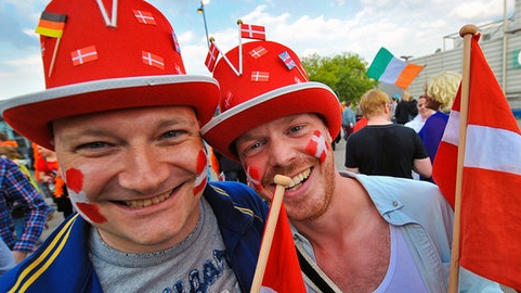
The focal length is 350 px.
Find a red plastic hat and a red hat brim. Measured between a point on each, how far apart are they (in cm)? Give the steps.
Red plastic hat: at (105, 65), depth: about 46.7 cm
Red hat brim: at (107, 99), depth: about 44.6 cm
Gap across the image: about 4.7 cm
Depth gap = 46.7 - 44.6 = 2.1 cm
Straight-line distance = sqrt(gap across the image^2 + depth gap^2) = sqrt(4.7^2 + 2.1^2) = 5.1 cm
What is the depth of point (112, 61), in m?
0.471
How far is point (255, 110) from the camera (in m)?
0.603
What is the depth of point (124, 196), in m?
0.475
